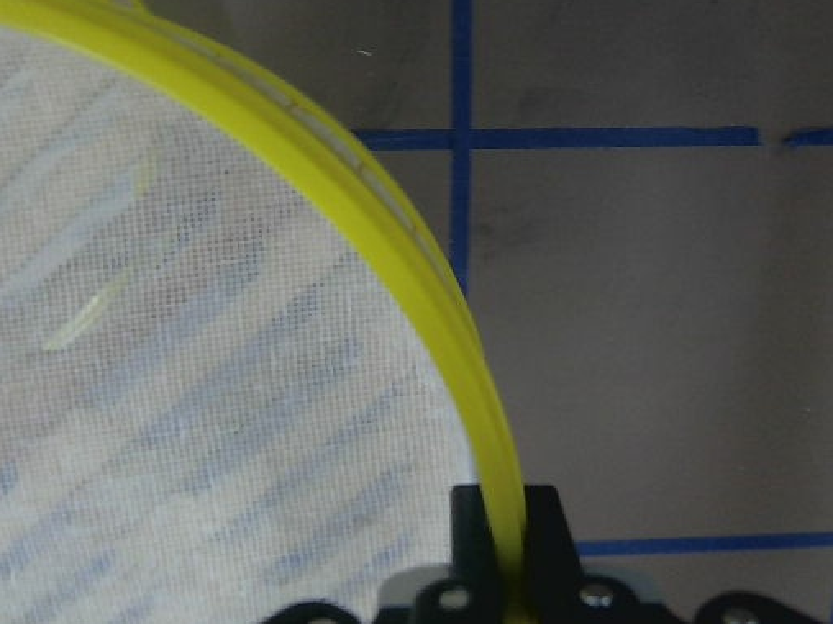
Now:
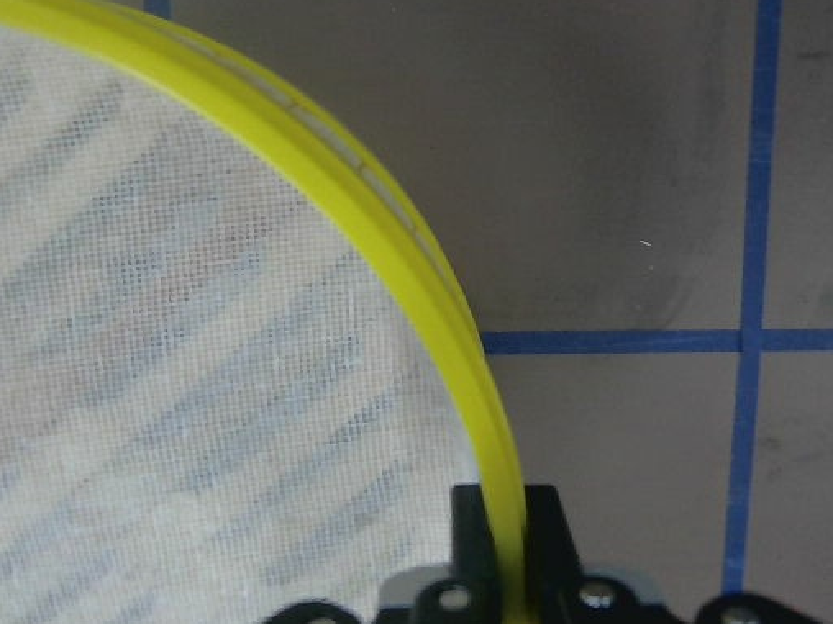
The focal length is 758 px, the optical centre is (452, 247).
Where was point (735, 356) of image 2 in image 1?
[448, 153]
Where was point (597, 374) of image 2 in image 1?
hidden
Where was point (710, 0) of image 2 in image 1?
out of view
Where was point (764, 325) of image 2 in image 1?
[473, 125]
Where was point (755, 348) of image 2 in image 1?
[465, 145]
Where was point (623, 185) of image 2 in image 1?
out of view
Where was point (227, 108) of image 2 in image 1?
moved
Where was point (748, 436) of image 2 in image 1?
[465, 223]
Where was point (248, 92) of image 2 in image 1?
moved
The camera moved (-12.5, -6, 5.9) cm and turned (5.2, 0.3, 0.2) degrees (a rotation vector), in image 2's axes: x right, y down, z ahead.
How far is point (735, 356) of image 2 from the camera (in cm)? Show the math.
In image 1: (448, 153)
Lens distortion: small
With the camera's turn undone = (448, 153) rotated by (-5.2, -0.3, -0.2) degrees = (444, 222)
Disparity in x = 444 - 735 = -291 px
Pixels from centre = 444 - 452 = -8 px
Depth = (focal length × move right - pixels from centre × move ahead) / disparity = (758 × (-12.5) - (-8) × 5.9) / (-291) = (-9475 - (-47.2)) / (-291) = -9427.8 / (-291) = 32.4 cm
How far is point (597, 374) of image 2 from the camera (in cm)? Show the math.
In image 1: hidden, so can't triangulate
Estimated depth ≈ 32.2 cm
